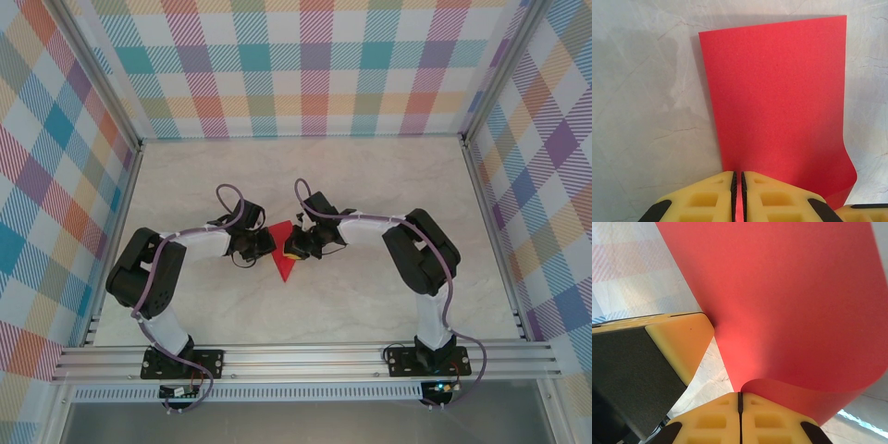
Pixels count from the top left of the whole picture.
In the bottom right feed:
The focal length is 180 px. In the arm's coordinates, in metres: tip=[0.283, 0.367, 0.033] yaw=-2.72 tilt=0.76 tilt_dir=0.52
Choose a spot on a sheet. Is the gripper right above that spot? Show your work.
Sheet: pixel (786, 305)
Where the gripper would land: (758, 386)
Gap right in the picture ≈ 0.008 m
Gap up in the picture ≈ 0.049 m
Picture right, in the arm's axes = (cos(yaw), sin(yaw)) = (cos(-2.72), sin(-2.72)) = (-0.912, -0.409)
Picture up, in the arm's axes = (-sin(yaw), cos(yaw)) = (0.409, -0.912)
Move = gap right · picture right + gap up · picture up = 0.008 · (-0.912, -0.409) + 0.049 · (0.409, -0.912) = (0.013, -0.048) m
Target = tip + move = (0.283, 0.367) + (0.013, -0.048) = (0.296, 0.319) m
Length of the move = √(0.013² + (-0.048)²) = 0.050 m
Lined up (within 0.02 m)? 0.050 ≥ 0.02, so no
